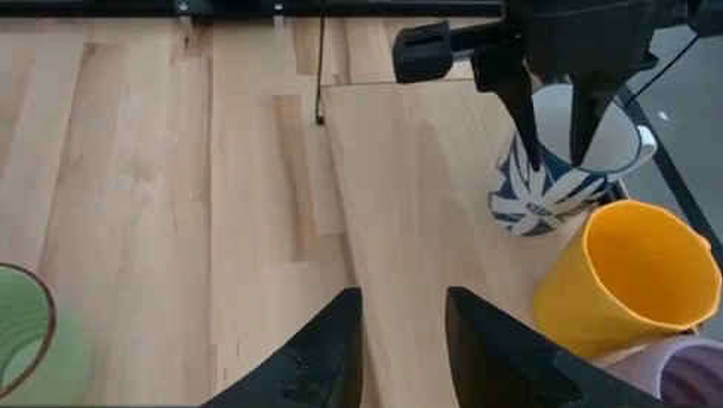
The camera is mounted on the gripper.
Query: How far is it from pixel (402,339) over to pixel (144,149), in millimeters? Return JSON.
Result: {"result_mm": 309}
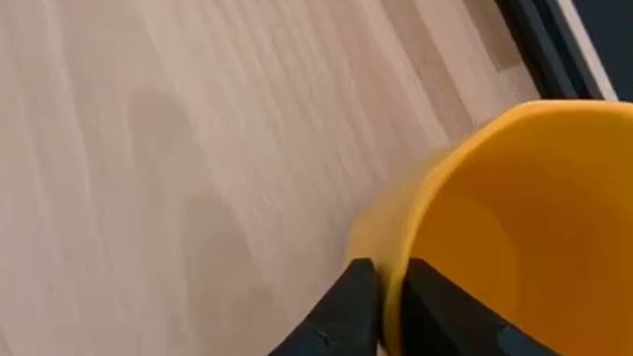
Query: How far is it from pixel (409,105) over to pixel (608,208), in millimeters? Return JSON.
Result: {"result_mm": 95}
